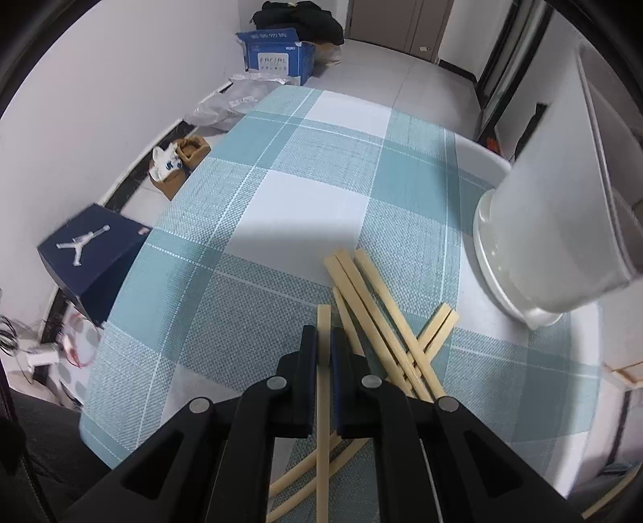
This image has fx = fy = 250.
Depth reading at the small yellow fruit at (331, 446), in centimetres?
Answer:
I don't see the small yellow fruit anywhere in the frame.
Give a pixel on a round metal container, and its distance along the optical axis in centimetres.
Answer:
This photo doesn't show any round metal container.
Need depth of the checked tablecloth at (281, 225) from the camera. In centimetres, please.
Answer:
About 15.0cm
Taking depth into account, what's the distance between the pale wooden chopstick at (323, 322) and the surface at (338, 477), in centimetres?
Answer:
About 8.7cm
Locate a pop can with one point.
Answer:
I don't see a pop can.
Please determine how far apart the surface at (190, 250) and the surface at (299, 178) are. In centimetres, please.
Answer:
About 8.8cm
Please verify whether the lens is less than 6.6cm from the surface at (166, 311). Answer yes or no.
Answer:
No
